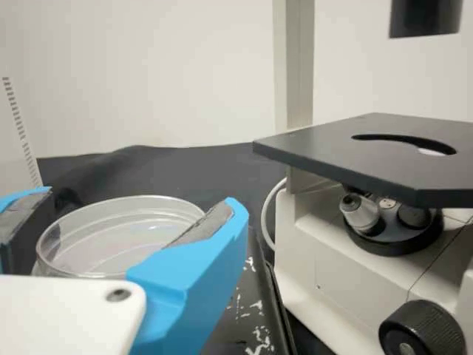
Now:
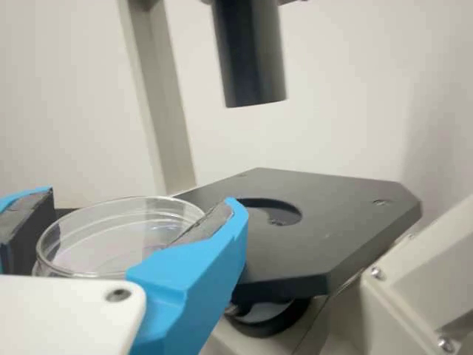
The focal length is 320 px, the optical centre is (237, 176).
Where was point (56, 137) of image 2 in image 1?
[141, 82]
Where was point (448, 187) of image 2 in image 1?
out of view
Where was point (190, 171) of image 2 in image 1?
[306, 111]
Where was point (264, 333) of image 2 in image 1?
[394, 252]
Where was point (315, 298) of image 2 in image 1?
[443, 229]
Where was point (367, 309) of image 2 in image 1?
out of view
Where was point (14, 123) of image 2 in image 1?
[105, 67]
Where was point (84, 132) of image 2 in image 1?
[167, 79]
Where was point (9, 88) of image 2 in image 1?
[102, 32]
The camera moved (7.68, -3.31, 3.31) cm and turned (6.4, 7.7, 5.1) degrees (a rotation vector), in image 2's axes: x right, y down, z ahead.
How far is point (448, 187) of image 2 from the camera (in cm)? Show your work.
Same point in image 1: out of view, so can't triangulate
Estimated depth ≈ 37.2 cm
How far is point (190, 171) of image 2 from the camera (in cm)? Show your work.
Same point in image 1: (306, 111)
Lens distortion: small
Corrected for the turn = (306, 111) rotated by (-6.4, -7.7, -5.1) degrees = (257, 145)
Disparity in x = 257 - 190 = 67 px
Pixels from centre = 257 - 237 = 20 px
Depth = (focal length × move right - pixels from centre × move ahead) / disparity = (320 × 7.68 - 20 × 3.31) / 67 = (2457.6 - 66.2) / 67 = 2391.4 / 67 = 35.7 cm
